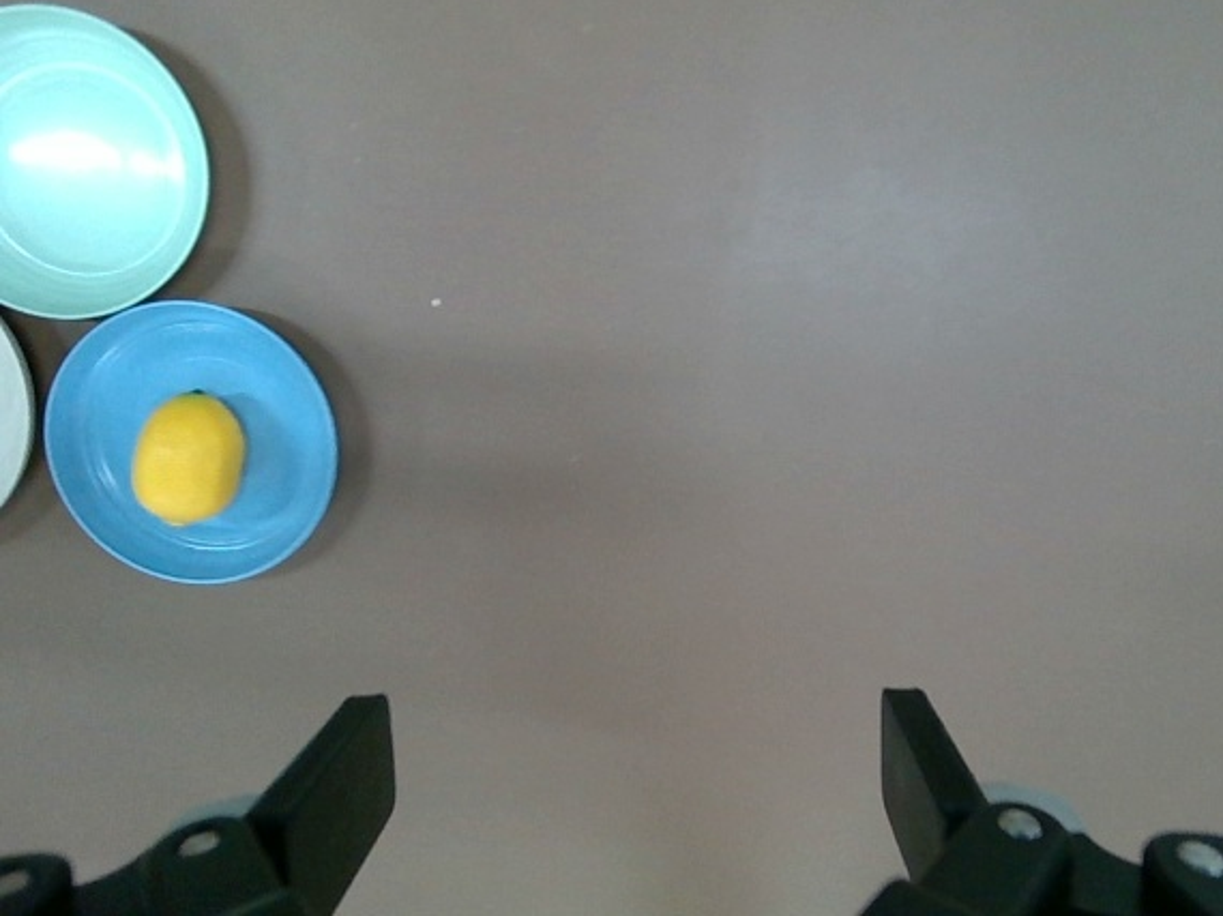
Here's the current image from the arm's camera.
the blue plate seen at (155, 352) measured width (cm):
19.9
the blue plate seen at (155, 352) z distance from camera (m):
0.571
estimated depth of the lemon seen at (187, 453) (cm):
53.0
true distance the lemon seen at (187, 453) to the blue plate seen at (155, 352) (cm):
9.2
